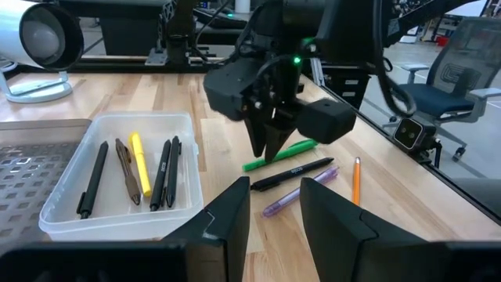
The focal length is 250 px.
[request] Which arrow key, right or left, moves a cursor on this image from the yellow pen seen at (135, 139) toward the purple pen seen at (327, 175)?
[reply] right
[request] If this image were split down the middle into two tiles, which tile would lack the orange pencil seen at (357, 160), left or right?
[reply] left
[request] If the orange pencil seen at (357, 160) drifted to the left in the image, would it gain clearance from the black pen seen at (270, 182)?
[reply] no
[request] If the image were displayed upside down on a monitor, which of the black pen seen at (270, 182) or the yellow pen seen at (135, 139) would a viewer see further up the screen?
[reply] the black pen
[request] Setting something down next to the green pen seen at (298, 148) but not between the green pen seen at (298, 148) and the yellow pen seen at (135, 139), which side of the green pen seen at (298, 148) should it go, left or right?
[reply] right
